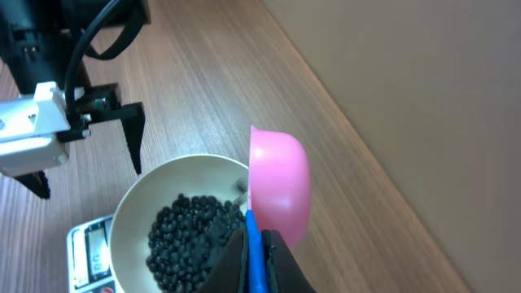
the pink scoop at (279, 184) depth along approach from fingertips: 36 millimeters
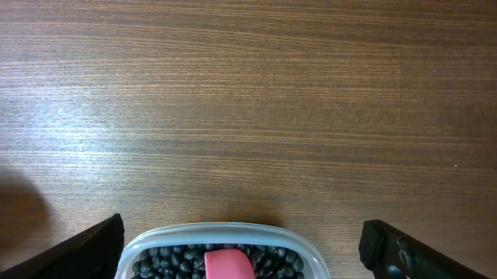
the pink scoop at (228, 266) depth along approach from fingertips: 60 millimeters
